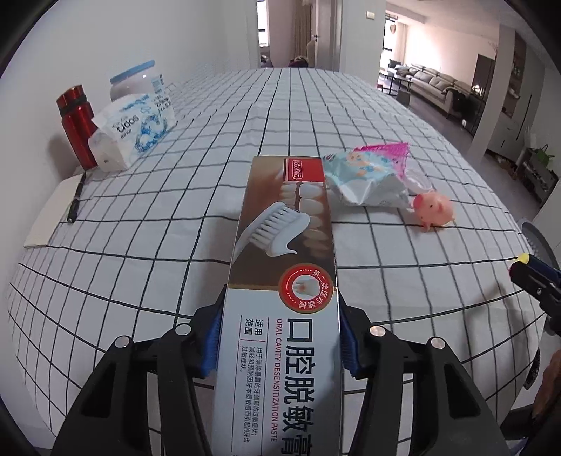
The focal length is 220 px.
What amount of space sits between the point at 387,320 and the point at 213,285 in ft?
0.43

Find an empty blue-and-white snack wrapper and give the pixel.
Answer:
(364,179)

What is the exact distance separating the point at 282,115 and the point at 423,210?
0.29 meters

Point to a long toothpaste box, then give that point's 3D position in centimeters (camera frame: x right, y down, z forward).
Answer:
(284, 281), at (0.2, 2.1, 9.7)

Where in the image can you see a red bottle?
(77, 126)

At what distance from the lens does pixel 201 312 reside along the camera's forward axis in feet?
0.29

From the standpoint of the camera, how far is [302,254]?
4.13 inches

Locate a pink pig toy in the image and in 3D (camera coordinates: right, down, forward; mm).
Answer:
[433, 209], at (146, -25, 168)

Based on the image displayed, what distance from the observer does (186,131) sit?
1.102ft

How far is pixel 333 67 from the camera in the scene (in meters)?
1.68

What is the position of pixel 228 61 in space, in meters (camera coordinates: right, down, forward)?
(-0.493, -1.631, 1.500)

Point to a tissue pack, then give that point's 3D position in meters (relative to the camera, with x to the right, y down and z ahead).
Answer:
(135,130), at (-0.232, -0.167, 0.255)

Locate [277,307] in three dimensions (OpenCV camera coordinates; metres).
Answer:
(-0.001, 0.032, 0.090)

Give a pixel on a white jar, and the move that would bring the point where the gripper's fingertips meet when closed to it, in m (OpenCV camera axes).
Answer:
(135, 79), offset (-0.331, -0.389, 0.175)

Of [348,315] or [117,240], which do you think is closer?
[348,315]

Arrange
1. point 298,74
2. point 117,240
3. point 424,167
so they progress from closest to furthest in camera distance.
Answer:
point 117,240
point 424,167
point 298,74

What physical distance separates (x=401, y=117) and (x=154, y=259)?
0.54m

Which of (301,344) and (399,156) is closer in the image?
(301,344)

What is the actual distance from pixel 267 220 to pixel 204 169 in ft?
0.57

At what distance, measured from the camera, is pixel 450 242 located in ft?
0.57

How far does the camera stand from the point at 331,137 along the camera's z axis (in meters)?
0.30

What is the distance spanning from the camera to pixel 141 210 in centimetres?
20.8

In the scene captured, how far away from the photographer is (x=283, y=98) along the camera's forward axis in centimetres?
42.8
